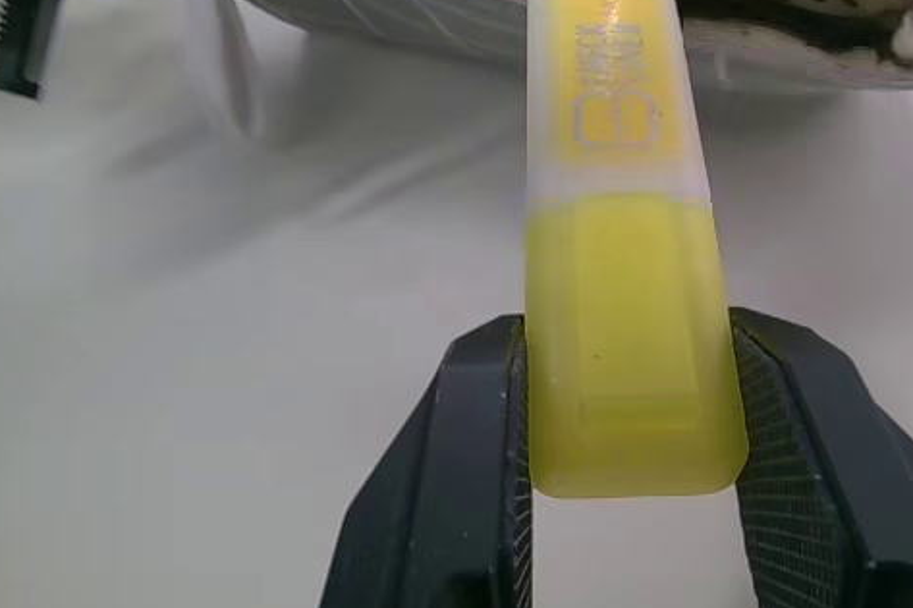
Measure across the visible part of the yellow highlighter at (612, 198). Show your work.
True span ≈ 2.4 cm
Edge pixels: (528, 202), (710, 195)
Span in pixels = √((710 − 528)² + (202 − 195)²) = 182 px
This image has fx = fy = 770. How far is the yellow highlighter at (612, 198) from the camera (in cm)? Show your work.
Depth = focal length × true span ÷ span in pixels = 770 × 2.4 ÷ 182 = 10.2 cm
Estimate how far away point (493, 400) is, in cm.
7.2
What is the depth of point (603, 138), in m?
0.11
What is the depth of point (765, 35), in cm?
17.8
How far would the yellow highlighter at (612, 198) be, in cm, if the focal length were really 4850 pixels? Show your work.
Depth = focal length × true span ÷ span in pixels = 4850 × 2.4 ÷ 182 = 64.0 cm
